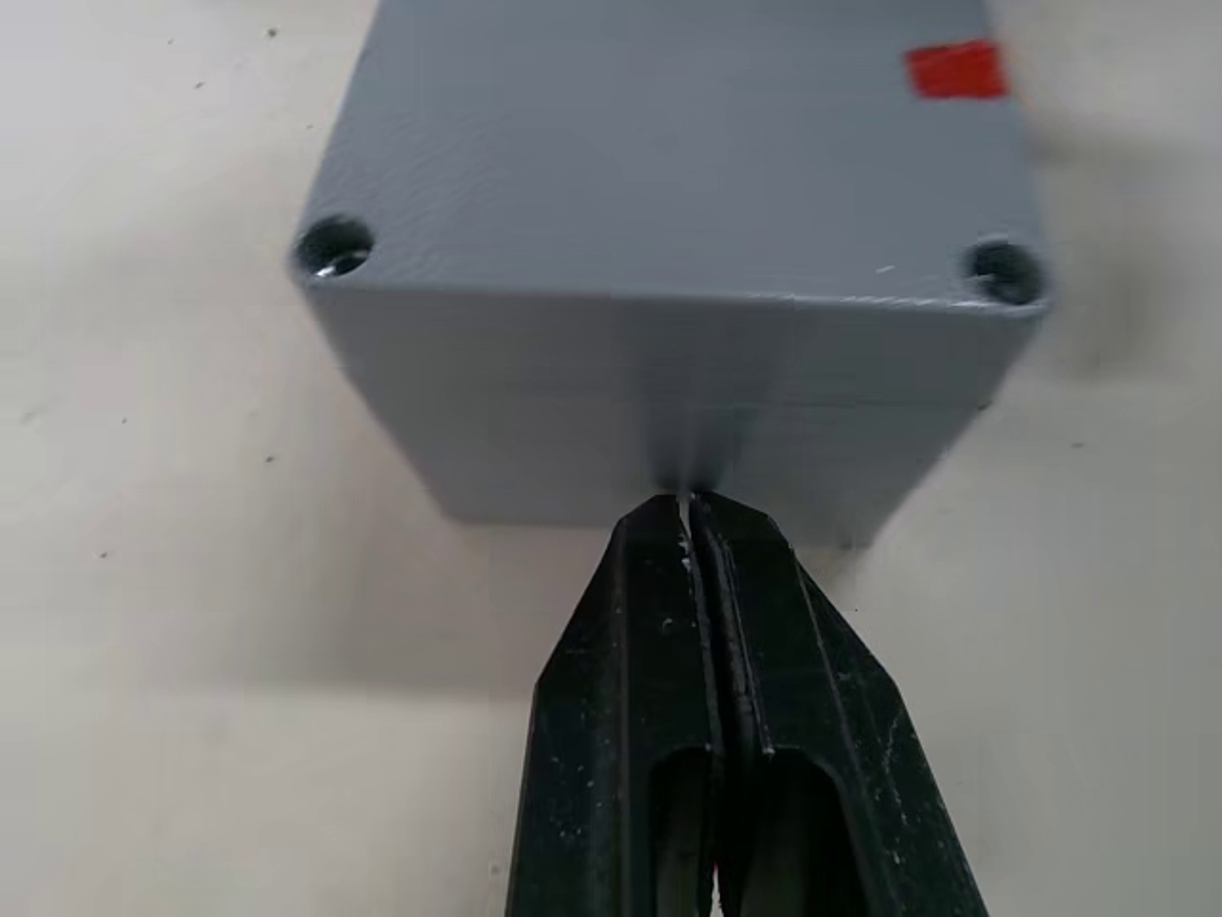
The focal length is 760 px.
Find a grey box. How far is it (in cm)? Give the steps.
Position in the image: (625, 249)
Endpoints: (294, 271), (1041, 271)
Span in the image = 1041 − 294 = 747 px
Real span ≈ 6.5 cm
Distance = focal length × real span ÷ span in the image = 760 × 6.5 ÷ 747 = 6.6 cm
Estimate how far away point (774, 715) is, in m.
0.059
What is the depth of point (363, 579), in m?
0.112
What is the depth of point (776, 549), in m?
0.078
